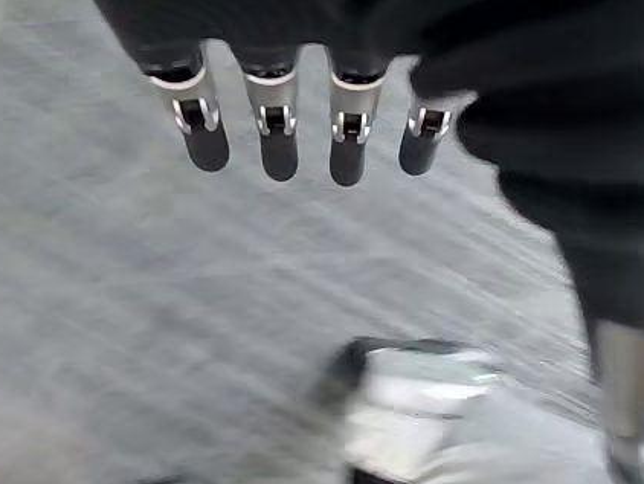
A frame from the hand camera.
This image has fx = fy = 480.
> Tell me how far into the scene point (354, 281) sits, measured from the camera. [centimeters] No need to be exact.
61 centimeters
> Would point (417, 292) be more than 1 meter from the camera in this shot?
no
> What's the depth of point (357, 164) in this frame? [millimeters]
199 millimeters
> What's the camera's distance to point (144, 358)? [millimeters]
606 millimeters
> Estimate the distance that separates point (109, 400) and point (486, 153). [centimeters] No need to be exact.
64 centimeters
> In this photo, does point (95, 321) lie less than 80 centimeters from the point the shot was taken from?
yes
